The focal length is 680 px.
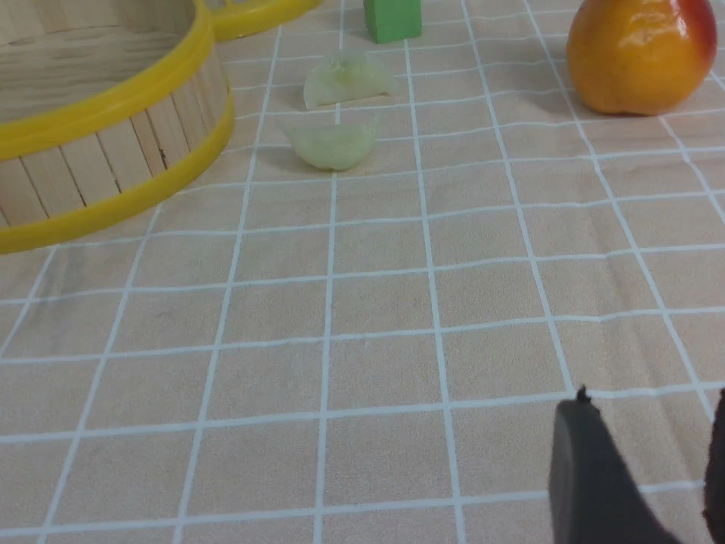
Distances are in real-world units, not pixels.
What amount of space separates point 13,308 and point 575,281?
10.50 inches

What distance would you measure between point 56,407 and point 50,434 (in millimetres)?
13

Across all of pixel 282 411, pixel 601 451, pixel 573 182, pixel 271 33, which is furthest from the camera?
pixel 271 33

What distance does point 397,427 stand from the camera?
262mm

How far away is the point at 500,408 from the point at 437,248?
99 mm

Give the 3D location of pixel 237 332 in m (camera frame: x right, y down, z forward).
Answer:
(-0.056, 0.027, 0.308)

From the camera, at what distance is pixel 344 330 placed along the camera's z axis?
0.303m

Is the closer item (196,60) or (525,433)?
(525,433)

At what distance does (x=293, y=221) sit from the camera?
36.5 centimetres

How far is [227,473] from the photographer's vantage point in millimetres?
255

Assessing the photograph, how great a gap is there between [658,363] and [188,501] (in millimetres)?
189

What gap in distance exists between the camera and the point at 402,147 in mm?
404

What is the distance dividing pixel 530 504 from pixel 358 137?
0.231 meters

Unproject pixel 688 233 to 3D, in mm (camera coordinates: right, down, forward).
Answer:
(157, -19, 326)

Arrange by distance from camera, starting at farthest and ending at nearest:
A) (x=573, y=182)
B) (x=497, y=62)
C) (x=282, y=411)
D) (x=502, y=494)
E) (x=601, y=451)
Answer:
1. (x=497, y=62)
2. (x=573, y=182)
3. (x=282, y=411)
4. (x=502, y=494)
5. (x=601, y=451)

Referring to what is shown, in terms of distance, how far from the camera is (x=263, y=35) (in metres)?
0.535

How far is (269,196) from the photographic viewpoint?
38.3cm

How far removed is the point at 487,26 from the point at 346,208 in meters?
0.229

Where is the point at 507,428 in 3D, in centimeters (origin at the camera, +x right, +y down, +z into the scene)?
(5.5, 5.9, 25.7)

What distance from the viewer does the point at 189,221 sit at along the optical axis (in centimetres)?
37.2

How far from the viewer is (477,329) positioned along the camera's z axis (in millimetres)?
294

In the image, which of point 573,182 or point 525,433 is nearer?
point 525,433
